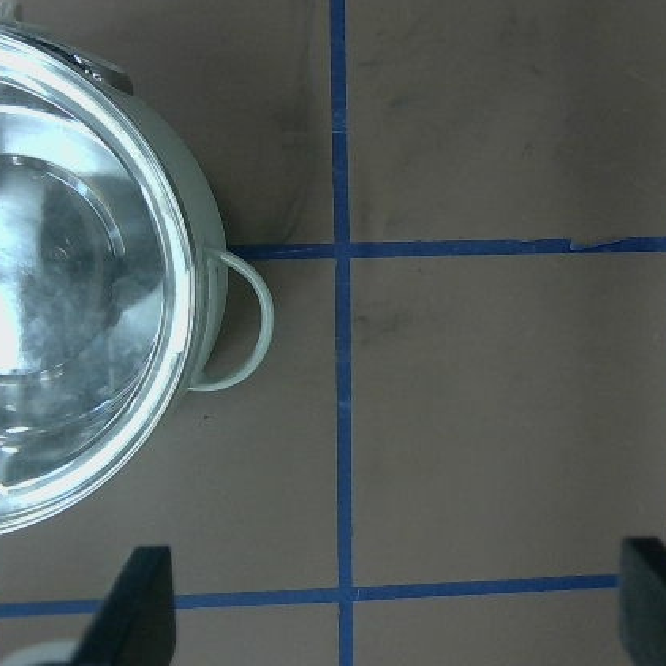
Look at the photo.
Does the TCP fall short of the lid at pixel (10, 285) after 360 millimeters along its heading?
no
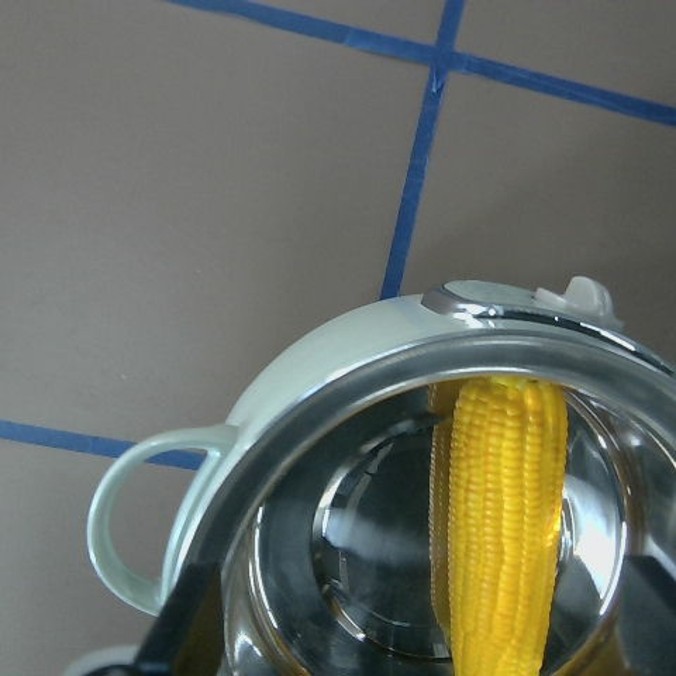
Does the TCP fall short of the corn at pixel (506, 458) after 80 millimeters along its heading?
yes
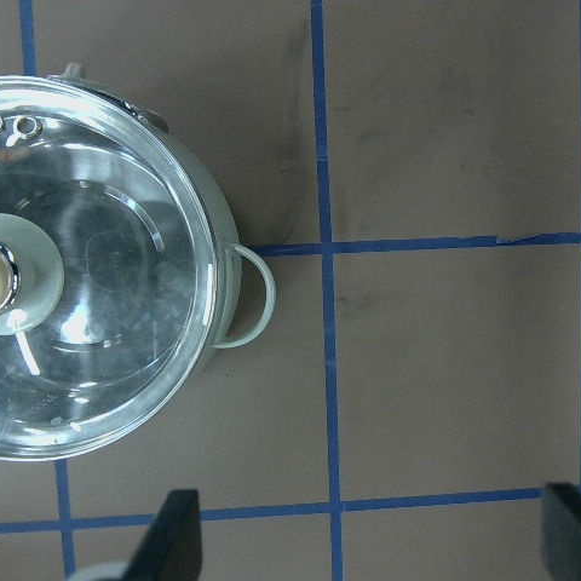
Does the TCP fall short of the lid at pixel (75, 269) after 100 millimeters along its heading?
yes
